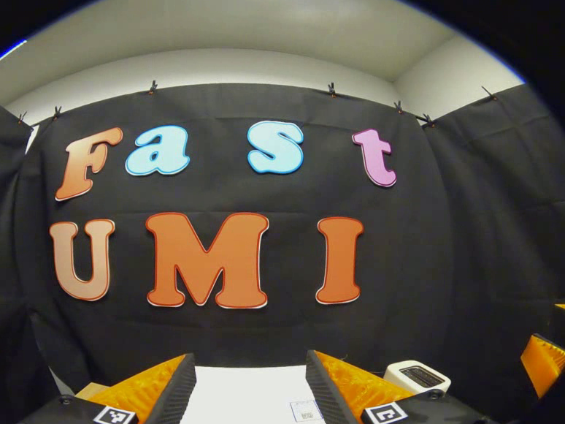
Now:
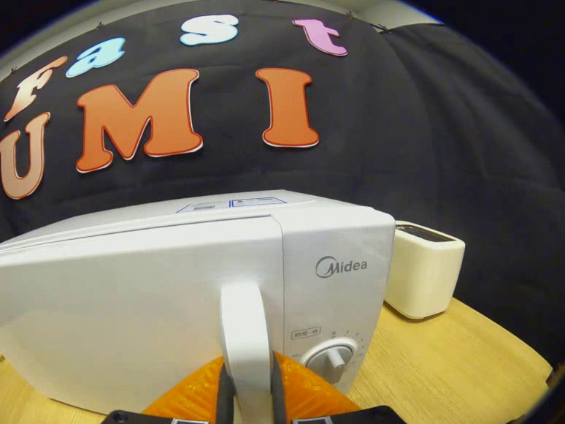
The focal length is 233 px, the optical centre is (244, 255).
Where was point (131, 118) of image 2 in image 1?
[203, 264]
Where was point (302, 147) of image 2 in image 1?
[345, 302]
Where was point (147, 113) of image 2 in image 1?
[219, 263]
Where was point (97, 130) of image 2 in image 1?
[169, 267]
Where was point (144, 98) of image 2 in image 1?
[217, 244]
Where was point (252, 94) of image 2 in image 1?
[312, 252]
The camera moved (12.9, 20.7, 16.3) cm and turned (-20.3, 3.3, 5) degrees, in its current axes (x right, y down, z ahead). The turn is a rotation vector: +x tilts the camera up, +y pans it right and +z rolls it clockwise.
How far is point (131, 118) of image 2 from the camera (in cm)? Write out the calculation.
Match in image 1: (203, 264)
Lens distortion: too large to triangulate
Depth ≈ 44.3 cm
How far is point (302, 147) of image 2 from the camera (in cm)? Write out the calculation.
Match in image 1: (345, 302)
Lens distortion: too large to triangulate
Depth ≈ 52.5 cm
